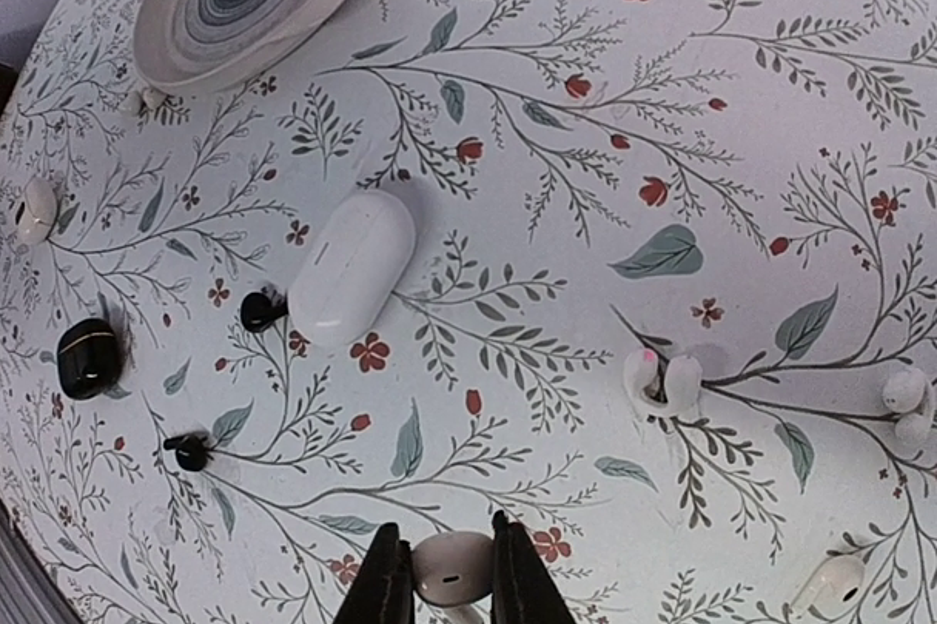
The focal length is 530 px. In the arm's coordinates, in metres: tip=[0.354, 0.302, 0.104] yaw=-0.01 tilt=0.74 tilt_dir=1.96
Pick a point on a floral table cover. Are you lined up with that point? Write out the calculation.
Floral table cover: at (648, 124)
Going straight down, the gripper lands at: (452, 544)
Error right in the image: about 0.052 m
Error up in the image: about 0.131 m
Image right, in the arm's axes = (cos(yaw), sin(yaw)) = (cos(-0.01), sin(-0.01)) = (1.000, -0.010)
Image up, in the arm's axes = (-sin(yaw), cos(yaw)) = (0.010, 1.000)
Move = error right * image right + error up * image up = 0.052 * (1.000, -0.010) + 0.131 * (0.010, 1.000) = (0.053, 0.130) m
Target = tip + move = (0.354, 0.302) + (0.053, 0.130) = (0.407, 0.432) m
Distance to move = sqrt(0.053^2 + 0.130^2) = 0.140 m
Lined up (within 0.02 m)? 0.140 >= 0.02, so no
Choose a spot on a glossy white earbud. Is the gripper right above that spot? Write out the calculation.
Glossy white earbud: at (832, 590)
Going straight down, the gripper lands at: (452, 544)
Error right in the image: about 0.113 m
Error up in the image: about -0.057 m
Image right, in the arm's axes = (cos(yaw), sin(yaw)) = (cos(-0.01), sin(-0.01)) = (1.000, -0.010)
Image up, in the arm's axes = (-sin(yaw), cos(yaw)) = (0.010, 1.000)
Move = error right * image right + error up * image up = 0.113 * (1.000, -0.010) + (-0.057) * (0.010, 1.000) = (0.112, -0.058) m
Target = tip + move = (0.354, 0.302) + (0.112, -0.058) = (0.466, 0.244) m
Distance to move = sqrt(0.112^2 + (-0.058)^2) = 0.126 m
Lined up (within 0.02 m)? 0.126 >= 0.02, so no
